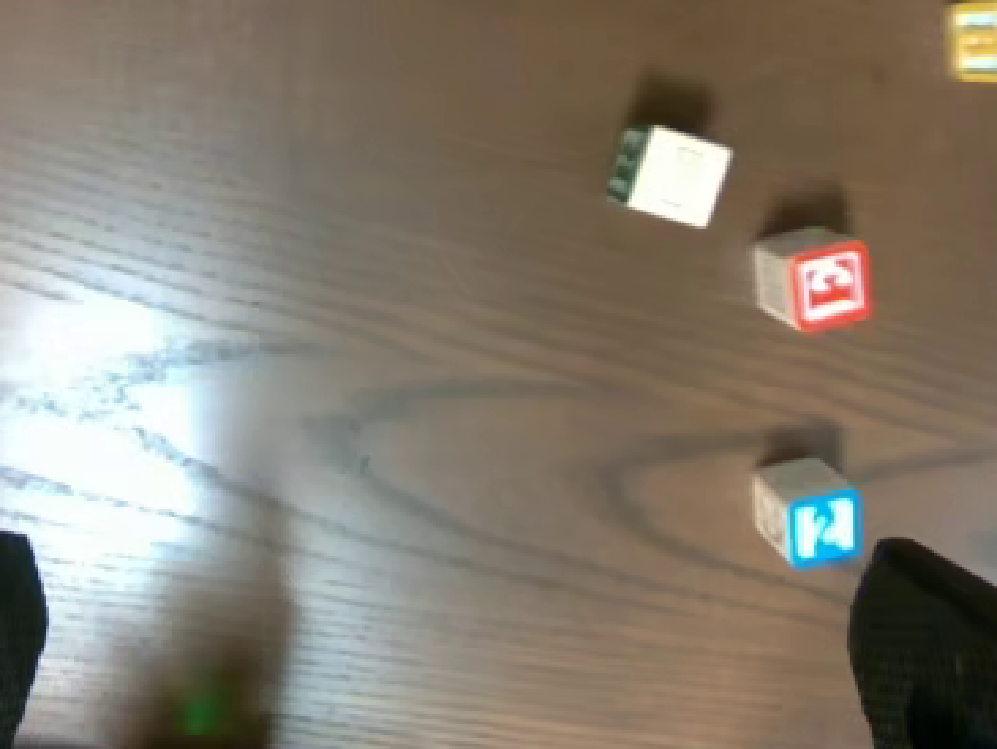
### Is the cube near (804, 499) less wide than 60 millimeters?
yes

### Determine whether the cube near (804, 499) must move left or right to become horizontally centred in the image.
left

